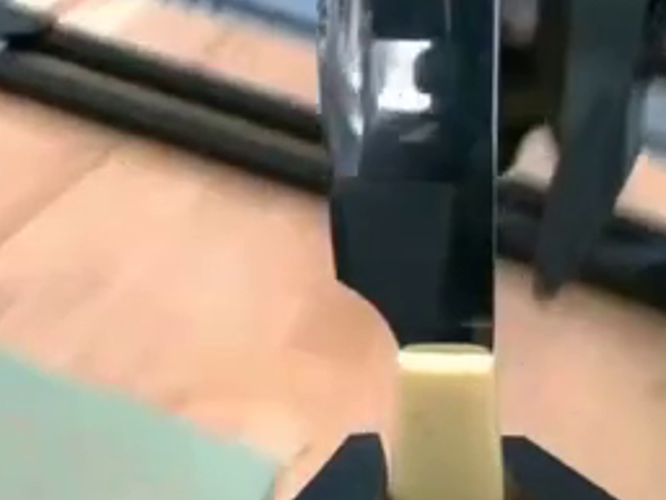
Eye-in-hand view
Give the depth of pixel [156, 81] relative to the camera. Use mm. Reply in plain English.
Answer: The camera sees pixel [156, 81] at a depth of 605 mm.
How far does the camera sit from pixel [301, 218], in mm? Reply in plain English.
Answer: The range from the camera to pixel [301, 218] is 546 mm.
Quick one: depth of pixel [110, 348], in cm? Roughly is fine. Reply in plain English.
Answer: In camera coordinates, pixel [110, 348] has a depth of 45 cm.
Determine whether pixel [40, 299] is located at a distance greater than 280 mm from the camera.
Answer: Yes.
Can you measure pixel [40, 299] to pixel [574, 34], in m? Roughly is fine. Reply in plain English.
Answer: Measured in 3D, the distance from pixel [40, 299] to pixel [574, 34] is 0.35 m.
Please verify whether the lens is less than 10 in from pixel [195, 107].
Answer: No.
